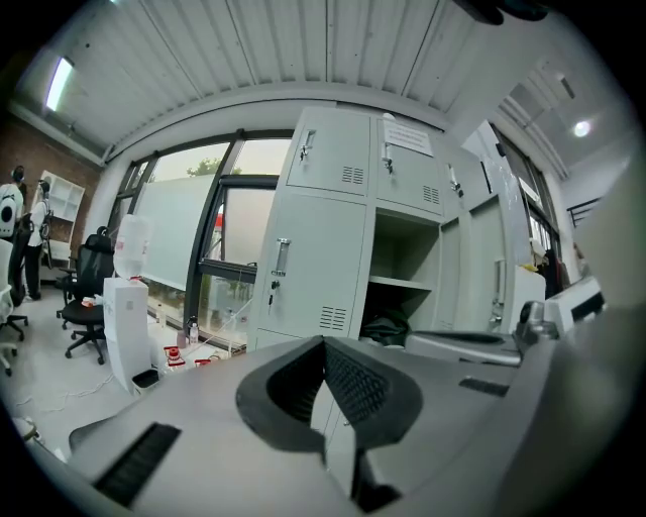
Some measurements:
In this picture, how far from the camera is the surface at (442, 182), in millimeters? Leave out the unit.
463
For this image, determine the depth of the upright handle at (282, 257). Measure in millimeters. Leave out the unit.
435
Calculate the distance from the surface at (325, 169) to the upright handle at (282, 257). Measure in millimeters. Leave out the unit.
329
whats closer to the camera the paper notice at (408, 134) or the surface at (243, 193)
paper notice at (408, 134)
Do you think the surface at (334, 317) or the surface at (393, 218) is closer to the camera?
surface at (334, 317)
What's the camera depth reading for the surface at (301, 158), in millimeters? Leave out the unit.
447
